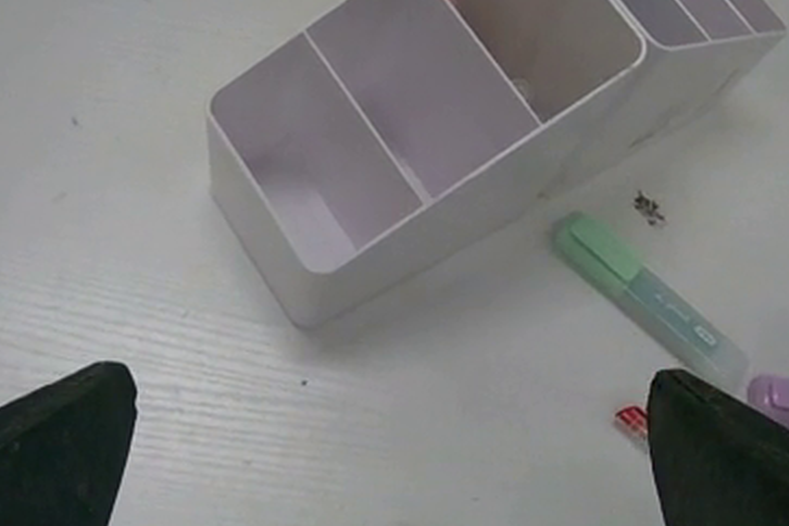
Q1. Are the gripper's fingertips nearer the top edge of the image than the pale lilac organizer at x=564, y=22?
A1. No.

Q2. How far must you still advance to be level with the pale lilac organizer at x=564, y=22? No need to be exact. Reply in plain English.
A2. 232 millimeters more.

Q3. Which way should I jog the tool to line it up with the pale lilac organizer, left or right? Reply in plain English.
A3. It's right for the pale lilac organizer.

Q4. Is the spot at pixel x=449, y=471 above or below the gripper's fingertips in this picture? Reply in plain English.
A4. In the picture, the spot at pixel x=449, y=471 is below the gripper's fingertips.

